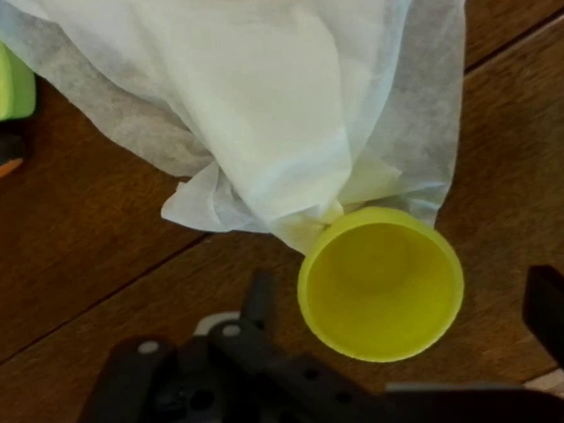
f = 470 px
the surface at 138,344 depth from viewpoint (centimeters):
11.0
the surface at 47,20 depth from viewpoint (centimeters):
18.1
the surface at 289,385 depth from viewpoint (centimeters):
8.7
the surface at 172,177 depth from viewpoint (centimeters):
20.1
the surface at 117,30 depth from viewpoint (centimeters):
15.7
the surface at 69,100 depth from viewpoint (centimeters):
18.7
